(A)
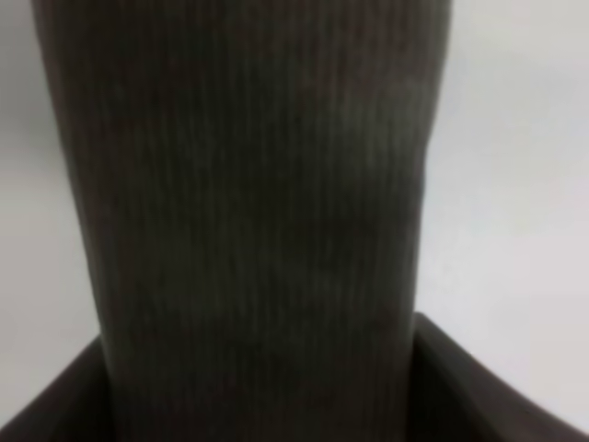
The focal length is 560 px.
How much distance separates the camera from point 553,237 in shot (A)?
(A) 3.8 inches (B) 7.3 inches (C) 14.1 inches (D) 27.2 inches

(B) 7.3 inches

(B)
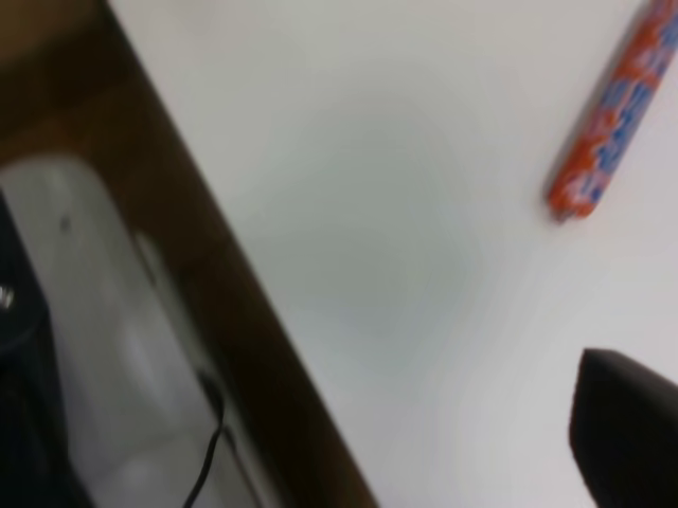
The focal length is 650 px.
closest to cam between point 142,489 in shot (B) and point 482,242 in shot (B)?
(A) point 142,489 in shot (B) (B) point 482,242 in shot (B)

(B) point 482,242 in shot (B)

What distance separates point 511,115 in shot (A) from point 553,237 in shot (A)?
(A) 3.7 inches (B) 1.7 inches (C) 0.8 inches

(B) 1.7 inches

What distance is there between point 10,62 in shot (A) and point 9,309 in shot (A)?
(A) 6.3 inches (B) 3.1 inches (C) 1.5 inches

(B) 3.1 inches

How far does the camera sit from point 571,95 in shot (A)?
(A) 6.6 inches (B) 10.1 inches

(A) 6.6 inches

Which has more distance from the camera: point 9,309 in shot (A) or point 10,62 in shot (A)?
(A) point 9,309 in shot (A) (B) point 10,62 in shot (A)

(A) point 9,309 in shot (A)

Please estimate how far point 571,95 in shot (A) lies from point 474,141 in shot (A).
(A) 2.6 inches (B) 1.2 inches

(B) 1.2 inches

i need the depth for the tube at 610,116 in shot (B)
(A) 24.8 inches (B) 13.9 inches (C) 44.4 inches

(B) 13.9 inches

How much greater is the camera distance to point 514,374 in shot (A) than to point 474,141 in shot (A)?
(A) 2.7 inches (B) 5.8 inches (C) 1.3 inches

(C) 1.3 inches

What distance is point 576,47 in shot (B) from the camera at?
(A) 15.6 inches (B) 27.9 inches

(A) 15.6 inches

